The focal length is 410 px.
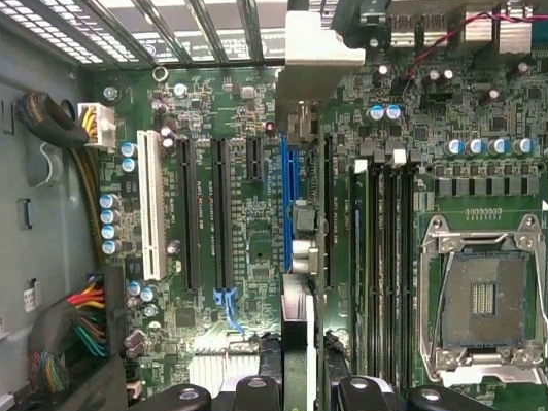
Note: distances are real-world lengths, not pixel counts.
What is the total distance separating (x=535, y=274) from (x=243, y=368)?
0.613ft

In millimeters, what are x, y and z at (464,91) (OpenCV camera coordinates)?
(112, -67, 239)

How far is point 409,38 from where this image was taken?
0.731 feet

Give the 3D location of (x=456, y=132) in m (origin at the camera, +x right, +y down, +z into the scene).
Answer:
(0.108, -0.043, 0.240)

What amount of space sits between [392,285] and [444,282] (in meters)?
0.031

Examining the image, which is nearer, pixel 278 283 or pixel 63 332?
pixel 63 332

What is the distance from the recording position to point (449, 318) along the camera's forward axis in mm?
242

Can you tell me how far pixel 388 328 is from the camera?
24.3 centimetres

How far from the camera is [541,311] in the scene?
24.1 cm

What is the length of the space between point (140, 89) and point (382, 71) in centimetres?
14.1

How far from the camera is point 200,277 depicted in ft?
0.806

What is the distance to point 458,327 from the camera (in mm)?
242

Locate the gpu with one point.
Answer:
[297,333]

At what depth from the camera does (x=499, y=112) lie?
9.43 inches

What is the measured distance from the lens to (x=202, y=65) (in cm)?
24.2

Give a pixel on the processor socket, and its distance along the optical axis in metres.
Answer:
[484,299], 0.242 metres

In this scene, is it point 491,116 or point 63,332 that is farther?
point 491,116
